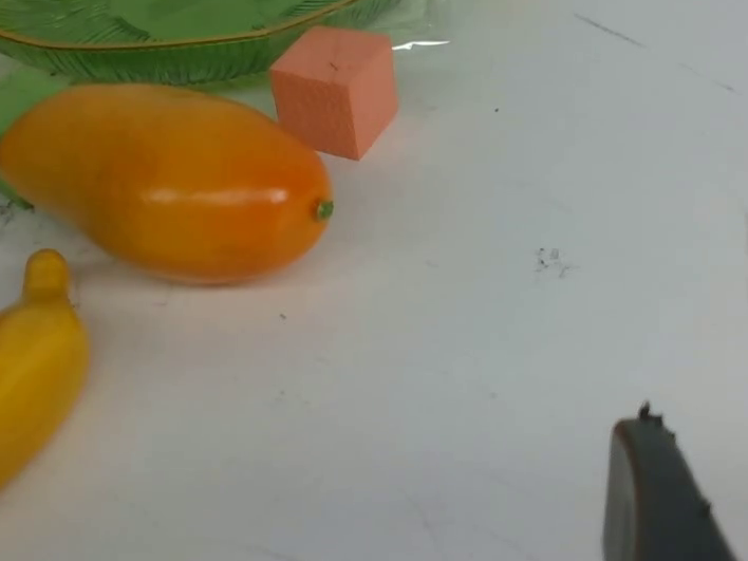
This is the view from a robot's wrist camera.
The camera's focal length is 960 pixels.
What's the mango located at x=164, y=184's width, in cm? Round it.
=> Roughly 6 centimetres.
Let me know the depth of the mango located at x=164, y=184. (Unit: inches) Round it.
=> 11 inches.
